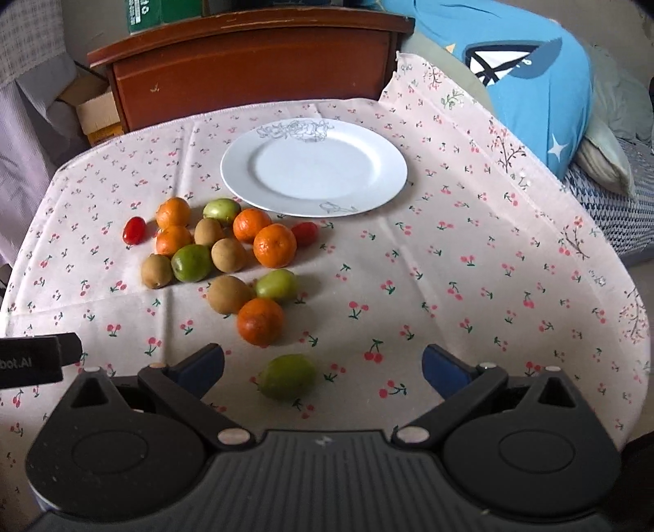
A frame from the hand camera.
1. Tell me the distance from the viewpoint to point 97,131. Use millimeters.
Point 97,131 sits about 454 mm away.
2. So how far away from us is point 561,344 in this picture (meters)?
0.198 m.
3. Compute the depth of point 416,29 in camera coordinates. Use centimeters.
About 34.4 cm from the camera.
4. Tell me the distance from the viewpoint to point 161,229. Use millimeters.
I'd say 253 mm.
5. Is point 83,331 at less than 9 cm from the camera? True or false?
False.
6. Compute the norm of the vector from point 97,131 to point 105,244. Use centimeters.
Straight line: 42.1 cm.
